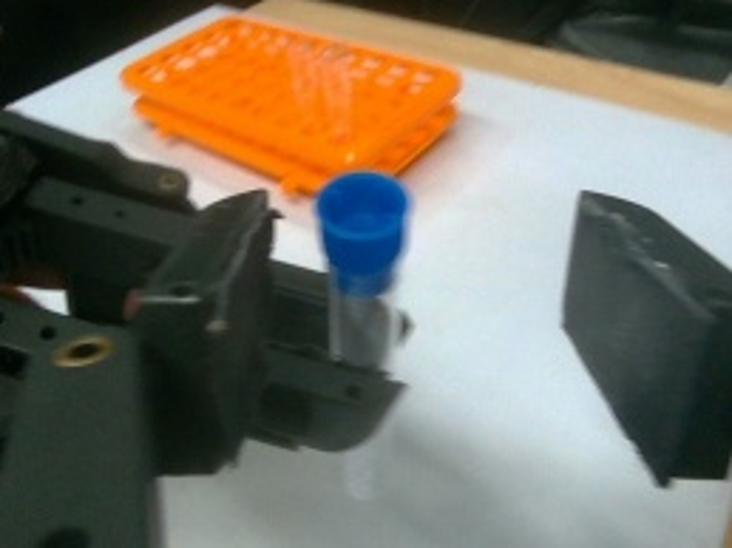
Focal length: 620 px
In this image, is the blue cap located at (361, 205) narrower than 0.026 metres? yep
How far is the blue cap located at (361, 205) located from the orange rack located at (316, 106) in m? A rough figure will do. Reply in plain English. Roughly 0.26 metres.
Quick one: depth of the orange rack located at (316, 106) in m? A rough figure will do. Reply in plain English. It's roughly 0.36 metres from the lens.
